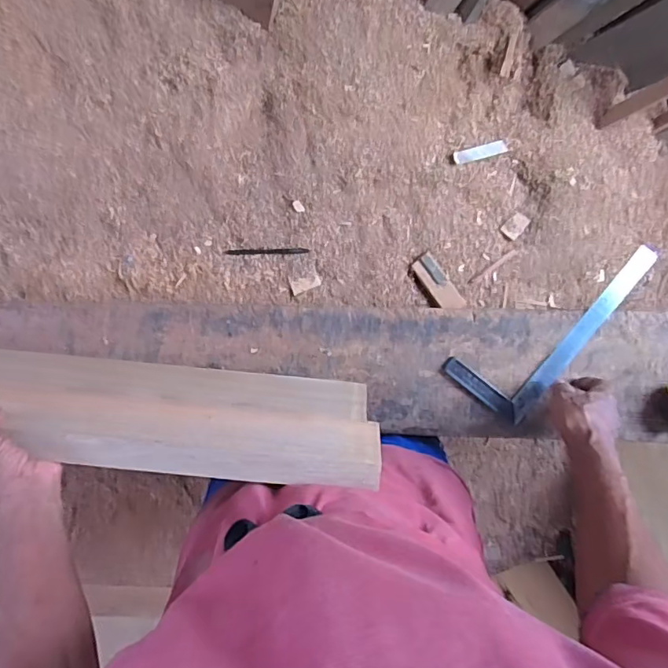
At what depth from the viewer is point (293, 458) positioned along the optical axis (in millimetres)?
546

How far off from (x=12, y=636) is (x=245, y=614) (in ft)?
0.778

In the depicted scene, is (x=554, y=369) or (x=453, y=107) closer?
(x=554, y=369)

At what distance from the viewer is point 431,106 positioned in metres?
0.859

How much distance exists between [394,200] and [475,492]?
843 mm

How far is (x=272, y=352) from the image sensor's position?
0.733 metres

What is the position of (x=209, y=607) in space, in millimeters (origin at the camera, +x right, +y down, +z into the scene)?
(-84, 183, 351)

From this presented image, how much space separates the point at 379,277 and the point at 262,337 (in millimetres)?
240

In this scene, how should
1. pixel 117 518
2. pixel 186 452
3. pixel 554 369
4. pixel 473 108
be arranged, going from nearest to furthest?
1. pixel 186 452
2. pixel 554 369
3. pixel 473 108
4. pixel 117 518

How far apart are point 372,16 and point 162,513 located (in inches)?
50.42

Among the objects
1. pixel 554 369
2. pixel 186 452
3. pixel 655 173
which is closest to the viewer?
pixel 186 452

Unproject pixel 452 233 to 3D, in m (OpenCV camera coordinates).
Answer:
(0.206, -0.177, 0.892)

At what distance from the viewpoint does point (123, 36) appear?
2.558 feet

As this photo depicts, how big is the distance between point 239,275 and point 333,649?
666mm

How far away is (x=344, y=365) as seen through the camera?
73.1 centimetres

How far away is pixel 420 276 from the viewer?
0.871 meters

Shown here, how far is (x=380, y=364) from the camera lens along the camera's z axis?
72.7 cm

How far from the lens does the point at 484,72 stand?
2.930ft

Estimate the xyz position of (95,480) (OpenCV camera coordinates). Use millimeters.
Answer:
(-660, 403, 1428)

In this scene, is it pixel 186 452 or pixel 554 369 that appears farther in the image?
pixel 554 369

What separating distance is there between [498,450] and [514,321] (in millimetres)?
705

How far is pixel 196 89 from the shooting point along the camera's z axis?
79.4cm

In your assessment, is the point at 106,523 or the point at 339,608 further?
the point at 106,523
